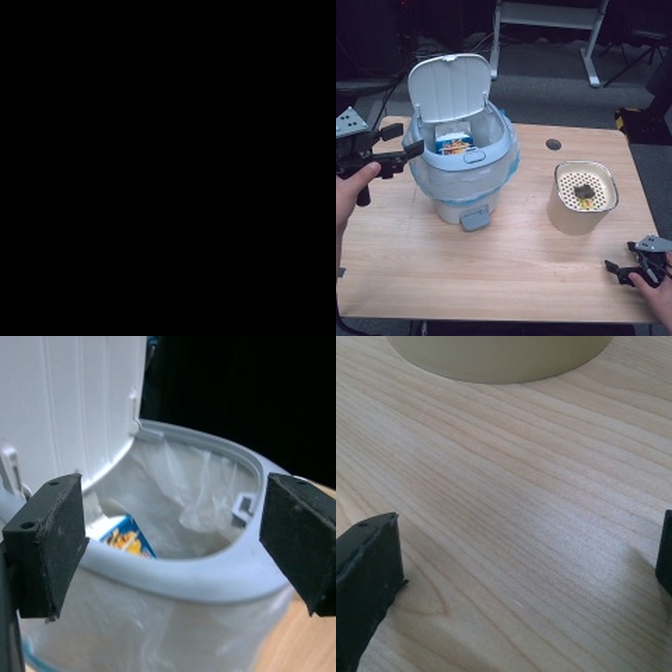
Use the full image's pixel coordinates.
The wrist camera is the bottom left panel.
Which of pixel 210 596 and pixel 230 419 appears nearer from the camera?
pixel 210 596

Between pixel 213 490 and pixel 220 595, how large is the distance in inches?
6.25

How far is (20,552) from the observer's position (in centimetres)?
7.1

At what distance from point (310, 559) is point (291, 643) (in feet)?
1.248

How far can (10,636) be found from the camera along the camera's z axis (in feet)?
0.166

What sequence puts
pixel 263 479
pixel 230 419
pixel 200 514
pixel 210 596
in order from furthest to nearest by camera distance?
pixel 230 419
pixel 200 514
pixel 263 479
pixel 210 596

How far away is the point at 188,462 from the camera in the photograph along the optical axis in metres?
0.292

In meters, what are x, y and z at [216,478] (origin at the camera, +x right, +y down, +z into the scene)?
(0.044, -0.024, 0.283)

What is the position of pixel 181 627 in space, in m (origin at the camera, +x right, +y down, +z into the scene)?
(0.006, 0.060, 0.147)

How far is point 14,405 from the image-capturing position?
155mm

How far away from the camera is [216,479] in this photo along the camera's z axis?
0.283 meters

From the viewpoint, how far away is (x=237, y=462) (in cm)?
26.8

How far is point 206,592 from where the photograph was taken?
0.138 metres

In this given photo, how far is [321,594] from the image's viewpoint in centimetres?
7.9

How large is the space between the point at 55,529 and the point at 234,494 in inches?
8.43

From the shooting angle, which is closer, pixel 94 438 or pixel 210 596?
pixel 210 596
